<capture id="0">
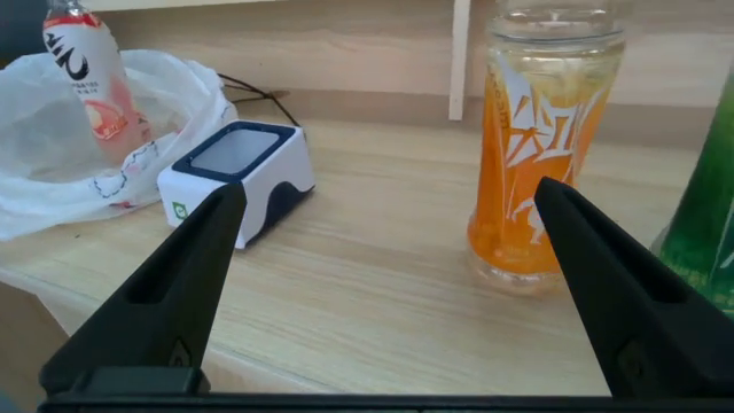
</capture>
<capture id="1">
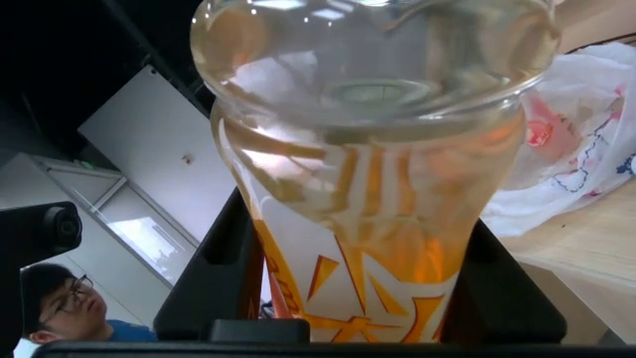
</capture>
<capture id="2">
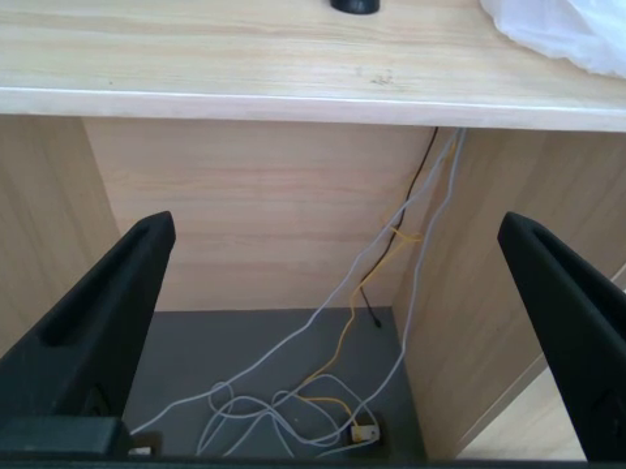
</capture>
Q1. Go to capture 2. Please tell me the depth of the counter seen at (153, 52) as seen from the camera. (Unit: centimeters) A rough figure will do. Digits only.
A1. 34

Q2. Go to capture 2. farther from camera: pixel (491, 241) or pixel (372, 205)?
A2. pixel (372, 205)

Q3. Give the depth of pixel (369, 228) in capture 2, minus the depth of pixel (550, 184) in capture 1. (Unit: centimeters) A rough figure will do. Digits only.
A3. 63

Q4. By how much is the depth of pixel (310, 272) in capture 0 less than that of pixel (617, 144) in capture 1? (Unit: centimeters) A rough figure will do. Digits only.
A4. 8

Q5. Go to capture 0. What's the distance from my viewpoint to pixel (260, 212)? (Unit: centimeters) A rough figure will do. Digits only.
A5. 32

